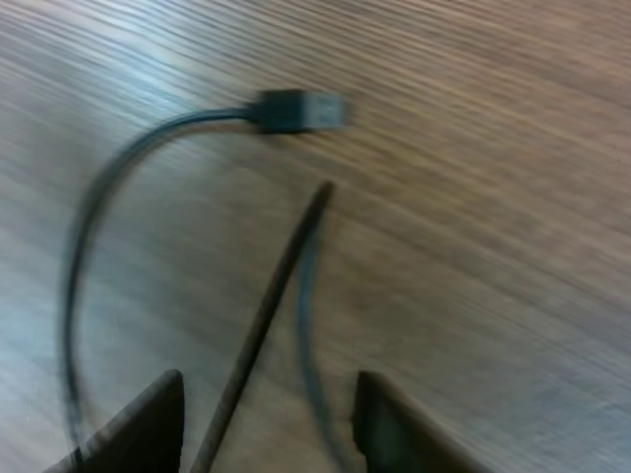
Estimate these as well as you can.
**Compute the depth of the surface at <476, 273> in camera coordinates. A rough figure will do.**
Approx. 0.14 meters.

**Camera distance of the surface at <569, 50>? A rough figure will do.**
Approx. 0.15 meters.

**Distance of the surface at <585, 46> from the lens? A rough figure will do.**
Approx. 0.14 meters.

